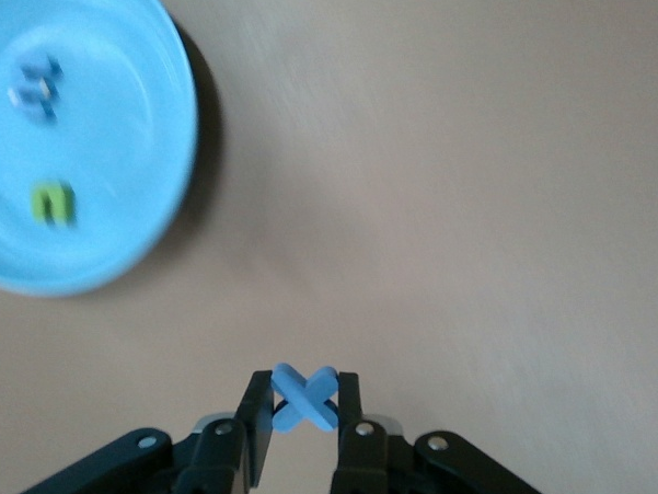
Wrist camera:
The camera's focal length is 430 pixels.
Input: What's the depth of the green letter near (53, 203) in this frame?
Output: 0.261 m.
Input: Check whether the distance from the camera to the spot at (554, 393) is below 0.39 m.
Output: Yes.
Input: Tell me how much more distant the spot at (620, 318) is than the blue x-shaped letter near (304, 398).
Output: 0.088 m.
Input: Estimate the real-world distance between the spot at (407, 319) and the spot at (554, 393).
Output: 0.093 m.
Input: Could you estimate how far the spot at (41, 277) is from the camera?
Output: 0.255 m.
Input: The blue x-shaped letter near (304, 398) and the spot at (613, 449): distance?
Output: 0.205 m.
